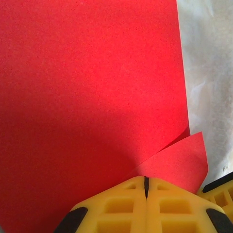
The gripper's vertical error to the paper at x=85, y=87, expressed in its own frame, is 5 cm up.
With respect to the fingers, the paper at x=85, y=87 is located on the left.
